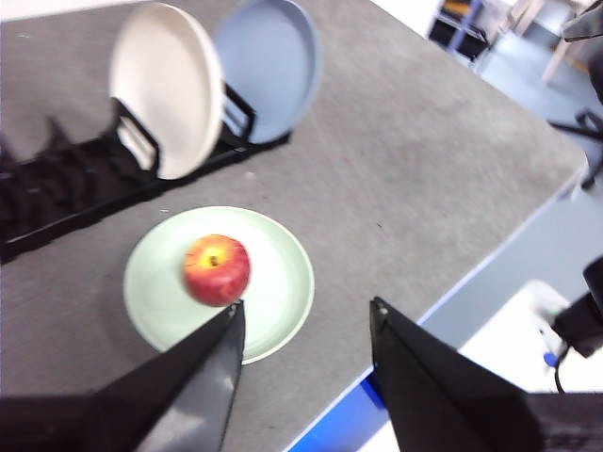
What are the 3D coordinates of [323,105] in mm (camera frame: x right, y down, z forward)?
(26, -209, 740)

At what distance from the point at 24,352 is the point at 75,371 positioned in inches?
2.05

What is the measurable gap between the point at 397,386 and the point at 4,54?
782 millimetres

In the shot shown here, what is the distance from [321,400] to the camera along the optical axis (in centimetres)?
43.3

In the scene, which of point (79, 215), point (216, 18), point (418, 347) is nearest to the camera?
point (418, 347)

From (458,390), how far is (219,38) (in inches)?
24.71

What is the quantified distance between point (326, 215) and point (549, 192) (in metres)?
0.411

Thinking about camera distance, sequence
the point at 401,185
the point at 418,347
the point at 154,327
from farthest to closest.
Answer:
the point at 401,185, the point at 154,327, the point at 418,347

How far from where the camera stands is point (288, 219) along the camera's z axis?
568 millimetres

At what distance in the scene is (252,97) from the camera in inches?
24.03

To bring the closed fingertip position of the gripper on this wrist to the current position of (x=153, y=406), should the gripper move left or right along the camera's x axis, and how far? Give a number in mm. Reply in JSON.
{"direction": "left", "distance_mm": 26}

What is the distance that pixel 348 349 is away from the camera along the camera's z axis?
47.4 cm

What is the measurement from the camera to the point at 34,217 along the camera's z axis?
0.469 m

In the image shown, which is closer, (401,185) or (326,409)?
(326,409)

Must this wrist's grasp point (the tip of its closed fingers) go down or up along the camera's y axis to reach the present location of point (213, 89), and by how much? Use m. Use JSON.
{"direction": "up", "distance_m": 0.173}

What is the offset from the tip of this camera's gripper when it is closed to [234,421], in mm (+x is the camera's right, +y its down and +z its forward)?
(-70, 156, 271)

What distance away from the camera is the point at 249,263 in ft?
1.483

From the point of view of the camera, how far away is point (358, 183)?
64.1 cm

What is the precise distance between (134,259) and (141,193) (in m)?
0.100

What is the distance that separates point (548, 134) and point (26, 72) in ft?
2.991

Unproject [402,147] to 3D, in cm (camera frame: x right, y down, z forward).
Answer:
(15.8, -13.3, 71.7)

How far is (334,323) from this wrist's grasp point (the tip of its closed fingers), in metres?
0.368

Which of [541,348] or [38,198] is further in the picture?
[541,348]

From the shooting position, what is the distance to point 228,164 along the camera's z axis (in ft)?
1.967

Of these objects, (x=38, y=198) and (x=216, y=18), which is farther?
(x=216, y=18)

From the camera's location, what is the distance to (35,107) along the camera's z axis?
1.947ft

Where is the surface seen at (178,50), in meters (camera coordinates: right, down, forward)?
(-0.153, -0.209, 0.508)
